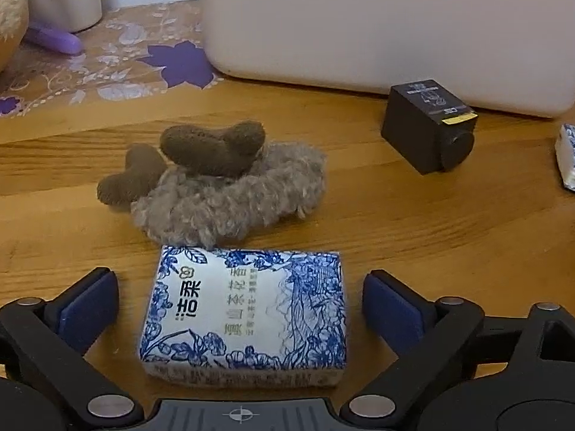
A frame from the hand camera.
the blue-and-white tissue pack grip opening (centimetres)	6.1
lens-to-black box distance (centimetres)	20.4
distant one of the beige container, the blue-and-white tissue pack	beige container
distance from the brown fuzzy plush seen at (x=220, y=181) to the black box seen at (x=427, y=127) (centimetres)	10.7
